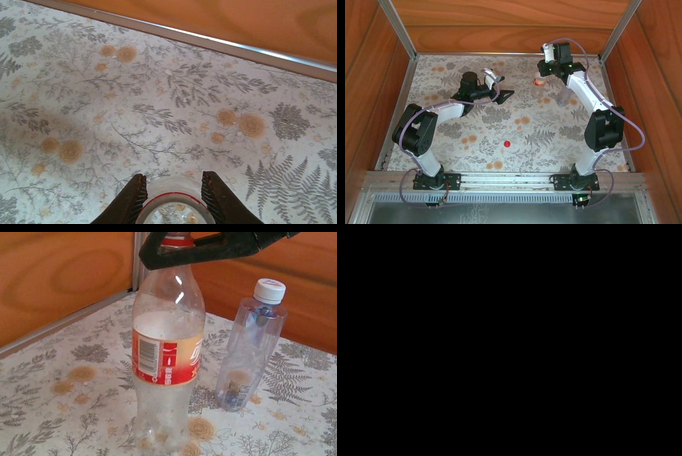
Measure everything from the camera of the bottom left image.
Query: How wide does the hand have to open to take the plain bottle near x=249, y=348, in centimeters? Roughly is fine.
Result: Probably around 5 cm.
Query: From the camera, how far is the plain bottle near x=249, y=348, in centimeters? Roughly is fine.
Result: The camera is 35 cm from the plain bottle near x=249, y=348.
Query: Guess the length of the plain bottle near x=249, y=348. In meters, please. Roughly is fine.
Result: Best guess, 0.18 m.
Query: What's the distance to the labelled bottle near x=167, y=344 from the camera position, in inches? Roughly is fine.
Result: Estimated at 9 in.
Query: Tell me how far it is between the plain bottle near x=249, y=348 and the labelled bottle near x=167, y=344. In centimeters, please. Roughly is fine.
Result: They're about 15 cm apart.
